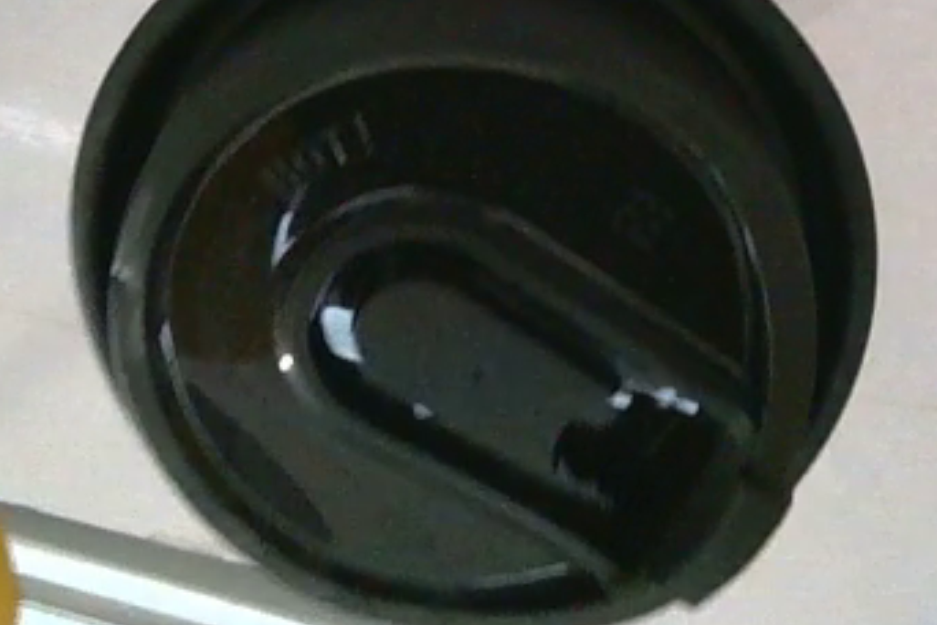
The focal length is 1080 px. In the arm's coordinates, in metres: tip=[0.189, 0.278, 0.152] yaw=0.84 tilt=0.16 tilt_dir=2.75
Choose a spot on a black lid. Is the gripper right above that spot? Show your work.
Black lid: at (475, 234)
Going straight down, the gripper lands at: (497, 460)
Offset right in the picture ≈ -0.002 m
Offset up in the picture ≈ 0.023 m
Picture right, in the arm's axes = (cos(yaw), sin(yaw)) = (cos(0.84), sin(0.84)) = (0.667, 0.745)
Picture up, in the arm's axes = (-sin(yaw), cos(yaw)) = (-0.745, 0.667)
Move = offset right × picture right + offset up × picture up = -0.002 × (0.667, 0.745) + 0.023 × (-0.745, 0.667) = (-0.018, 0.014) m
New position = tip + move = (0.189, 0.278) + (-0.018, 0.014) = (0.171, 0.292) m
Distance to move = √((-0.018)² + 0.014²) = 0.023 m
Lined up (within 0.02 m)? 0.023 ≥ 0.02, so no
